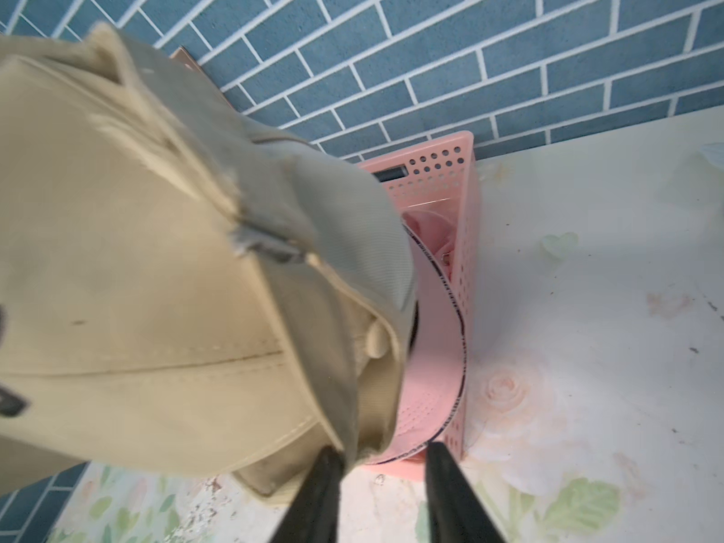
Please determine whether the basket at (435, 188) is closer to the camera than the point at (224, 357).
No.

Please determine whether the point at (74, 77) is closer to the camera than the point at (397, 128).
Yes.

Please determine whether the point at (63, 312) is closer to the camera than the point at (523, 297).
Yes.

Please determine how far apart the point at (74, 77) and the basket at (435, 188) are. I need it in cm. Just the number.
39.7

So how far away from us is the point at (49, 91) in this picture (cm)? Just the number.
8.6

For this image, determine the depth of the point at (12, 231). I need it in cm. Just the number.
8.6

